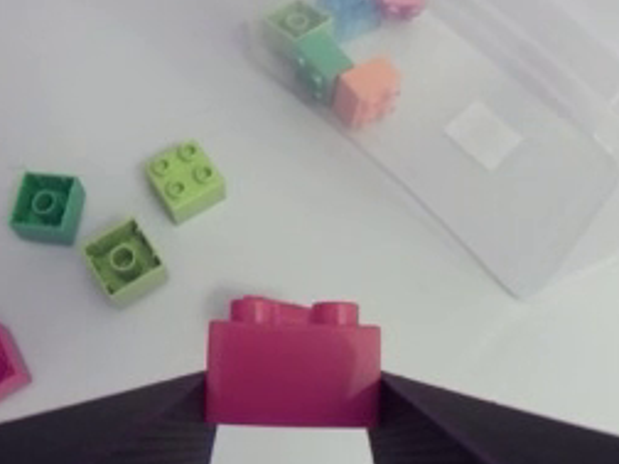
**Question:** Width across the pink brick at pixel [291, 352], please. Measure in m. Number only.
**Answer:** 0.029

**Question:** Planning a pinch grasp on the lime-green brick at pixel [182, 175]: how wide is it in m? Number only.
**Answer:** 0.031

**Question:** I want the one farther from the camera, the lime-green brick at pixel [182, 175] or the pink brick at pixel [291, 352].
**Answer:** lime-green brick

